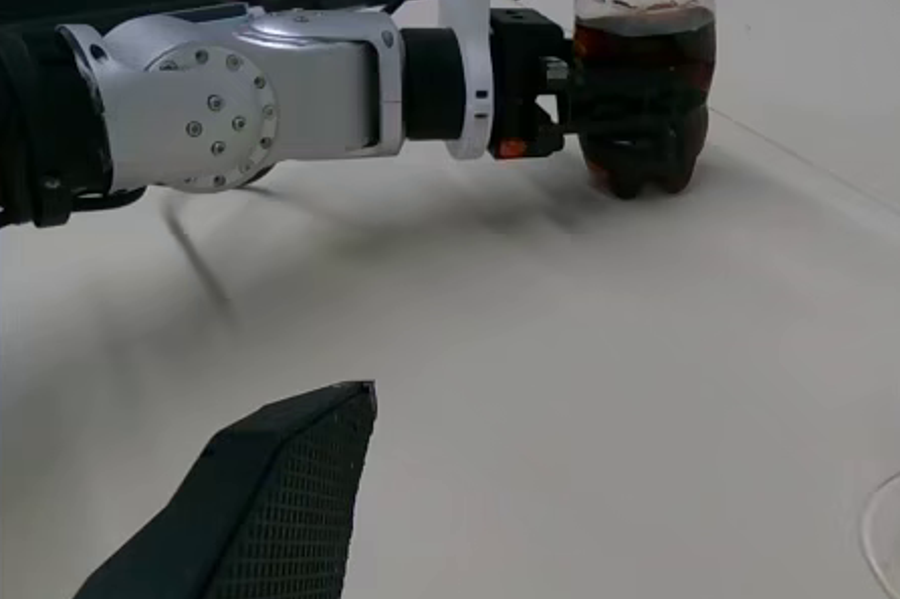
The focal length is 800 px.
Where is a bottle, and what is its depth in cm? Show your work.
Position in the image: (642, 41)
Endpoints: (574, 13), (715, 31)
Apparent size = sqrt((715 - 574)^2 + (31 - 13)^2) = 142 px
Actual size: about 6.6 cm
Distance from the camera = focal length * actual size / apparent size = 800 * 6.6 / 142 = 37.2 cm
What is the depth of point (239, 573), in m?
0.063
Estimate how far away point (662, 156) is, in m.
0.387
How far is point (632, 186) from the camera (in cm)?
39.7
